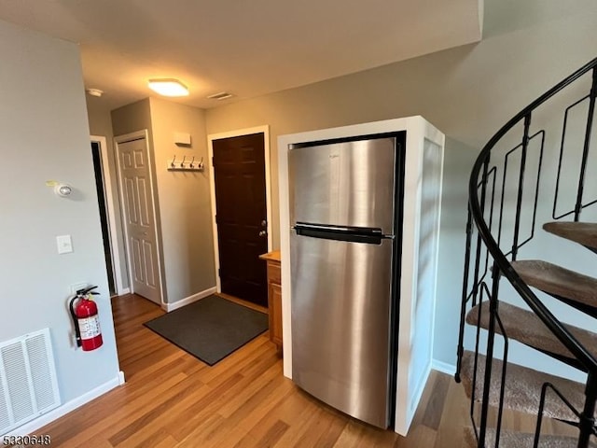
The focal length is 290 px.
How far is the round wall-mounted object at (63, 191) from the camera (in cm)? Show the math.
Edges: (53, 190), (72, 190)
True size ≈ 11.9 cm
Size in the image = 72 - 53 = 19 px
Distance = focal length × true size / size in the image = 290 × 11.9 / 19 = 181.6 cm
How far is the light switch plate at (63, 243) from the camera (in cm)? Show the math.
Edges: (64, 235), (64, 254)
True size ≈ 12.6 cm
Size in the image = 254 - 235 = 19 px
Distance = focal length × true size / size in the image = 290 × 12.6 / 19 = 192.3 cm
